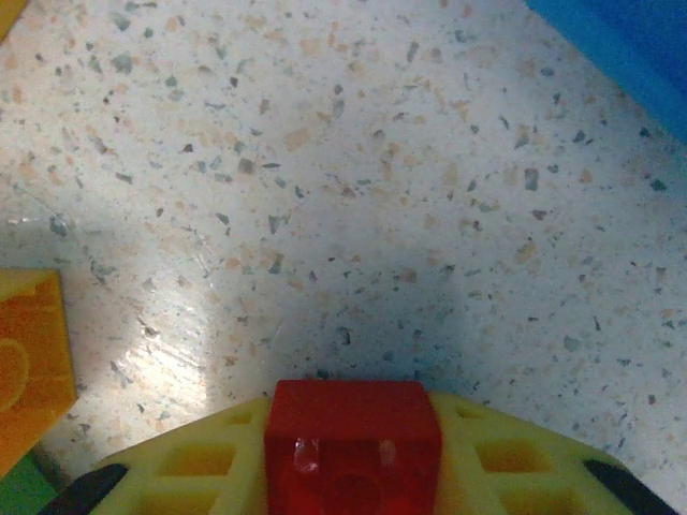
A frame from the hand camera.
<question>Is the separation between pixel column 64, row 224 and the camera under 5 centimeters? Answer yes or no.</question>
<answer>No.</answer>
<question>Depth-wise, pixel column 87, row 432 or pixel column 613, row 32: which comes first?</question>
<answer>pixel column 613, row 32</answer>
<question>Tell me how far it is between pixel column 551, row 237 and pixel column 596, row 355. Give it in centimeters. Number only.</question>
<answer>3.2</answer>
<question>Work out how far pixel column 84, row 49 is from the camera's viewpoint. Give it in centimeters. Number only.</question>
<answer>7.7</answer>
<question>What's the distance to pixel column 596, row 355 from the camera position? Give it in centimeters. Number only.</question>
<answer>9.8</answer>
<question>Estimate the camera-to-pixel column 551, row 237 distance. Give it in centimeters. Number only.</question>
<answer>9.1</answer>
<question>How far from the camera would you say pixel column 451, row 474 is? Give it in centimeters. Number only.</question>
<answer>6.2</answer>
